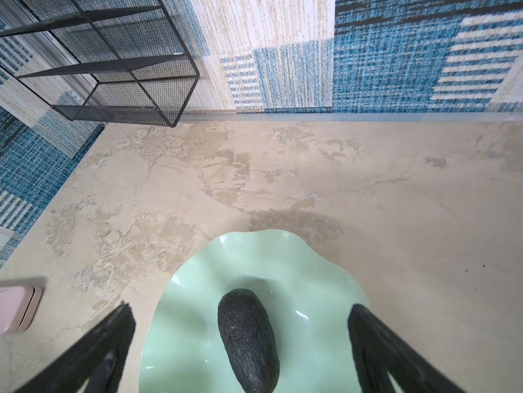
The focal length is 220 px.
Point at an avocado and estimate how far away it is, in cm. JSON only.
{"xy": [245, 328], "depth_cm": 21.8}
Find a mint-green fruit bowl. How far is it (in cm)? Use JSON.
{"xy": [306, 291], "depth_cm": 24.1}
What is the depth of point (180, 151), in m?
0.469
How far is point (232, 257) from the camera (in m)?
0.269
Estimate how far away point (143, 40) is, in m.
0.427
